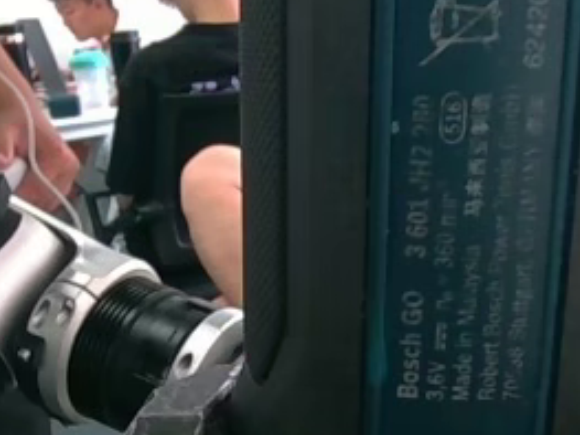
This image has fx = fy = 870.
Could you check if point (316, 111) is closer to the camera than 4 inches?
Yes.
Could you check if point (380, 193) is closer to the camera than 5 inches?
Yes.
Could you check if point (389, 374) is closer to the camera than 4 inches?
Yes.
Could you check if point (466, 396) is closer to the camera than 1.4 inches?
No.
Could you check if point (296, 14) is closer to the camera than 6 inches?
Yes.
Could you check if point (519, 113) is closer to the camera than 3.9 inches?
Yes.
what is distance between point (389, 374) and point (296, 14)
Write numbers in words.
One inch.
